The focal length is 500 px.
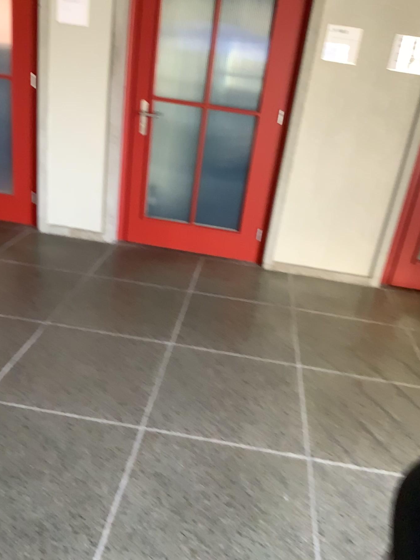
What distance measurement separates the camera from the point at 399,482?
1962 millimetres

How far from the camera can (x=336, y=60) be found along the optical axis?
10.7 feet

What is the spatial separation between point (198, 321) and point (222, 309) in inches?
9.2

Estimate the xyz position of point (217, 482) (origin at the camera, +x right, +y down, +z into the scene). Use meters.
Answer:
(0.03, 0.75, 1.86)

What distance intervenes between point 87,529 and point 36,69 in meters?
3.10

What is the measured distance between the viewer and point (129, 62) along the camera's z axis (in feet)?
11.2

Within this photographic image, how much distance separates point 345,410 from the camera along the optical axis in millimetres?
2364

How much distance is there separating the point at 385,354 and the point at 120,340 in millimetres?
1520

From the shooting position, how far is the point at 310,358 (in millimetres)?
2750

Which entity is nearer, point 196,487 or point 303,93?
point 196,487

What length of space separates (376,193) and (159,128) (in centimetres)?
198

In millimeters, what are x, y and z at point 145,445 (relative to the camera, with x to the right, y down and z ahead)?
(-255, 653, 1986)

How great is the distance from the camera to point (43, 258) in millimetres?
3493

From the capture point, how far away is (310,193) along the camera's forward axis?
11.9 ft

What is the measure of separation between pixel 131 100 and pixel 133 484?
265 centimetres

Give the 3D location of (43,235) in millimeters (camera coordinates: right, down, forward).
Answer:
(-1291, -345, 3871)

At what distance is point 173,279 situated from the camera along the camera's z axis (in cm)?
345

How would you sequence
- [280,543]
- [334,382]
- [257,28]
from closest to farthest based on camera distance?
[280,543]
[334,382]
[257,28]

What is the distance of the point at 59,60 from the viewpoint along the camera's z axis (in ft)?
11.4

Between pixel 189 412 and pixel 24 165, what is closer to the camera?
pixel 189 412

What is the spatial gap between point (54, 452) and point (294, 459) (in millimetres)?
937

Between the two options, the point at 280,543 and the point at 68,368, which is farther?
the point at 68,368

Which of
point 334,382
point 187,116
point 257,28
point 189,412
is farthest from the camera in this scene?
point 187,116
